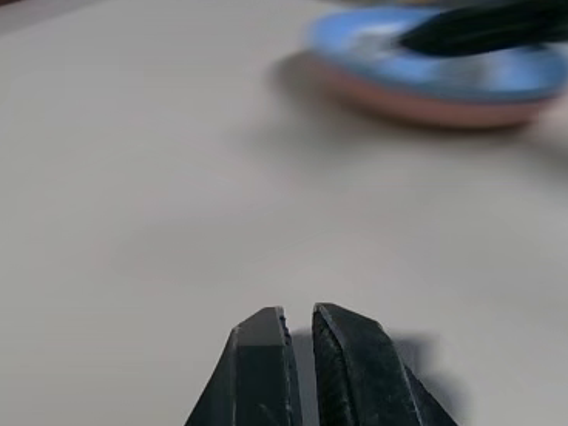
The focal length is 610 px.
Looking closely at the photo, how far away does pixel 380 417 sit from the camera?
0.067 metres

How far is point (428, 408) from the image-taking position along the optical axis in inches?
2.75

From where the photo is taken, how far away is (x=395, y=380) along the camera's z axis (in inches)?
2.86

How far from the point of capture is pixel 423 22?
1.120 ft

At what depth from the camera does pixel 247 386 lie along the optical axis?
0.230 ft

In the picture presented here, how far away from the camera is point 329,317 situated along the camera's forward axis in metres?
0.086
